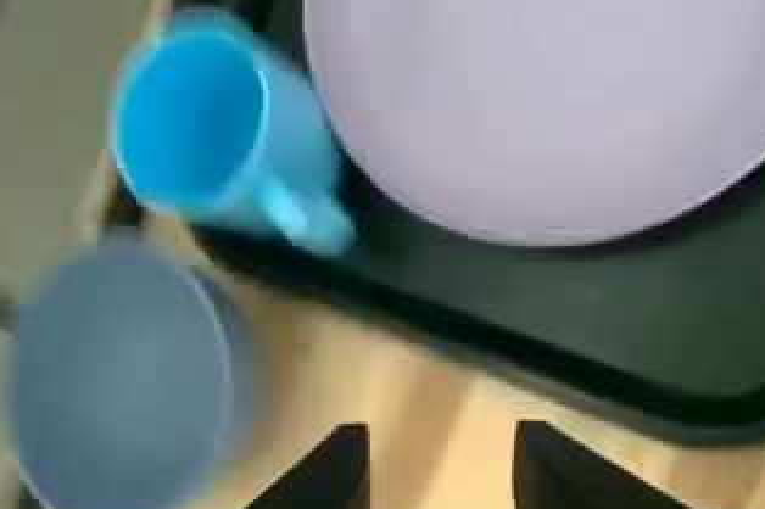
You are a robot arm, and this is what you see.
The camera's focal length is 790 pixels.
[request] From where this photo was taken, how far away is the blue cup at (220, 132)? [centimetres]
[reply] ~39 cm
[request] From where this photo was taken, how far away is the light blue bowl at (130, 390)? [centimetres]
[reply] ~45 cm
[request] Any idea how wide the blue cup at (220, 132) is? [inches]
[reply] ~4 in
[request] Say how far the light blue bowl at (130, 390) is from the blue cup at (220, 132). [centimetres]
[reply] ~16 cm
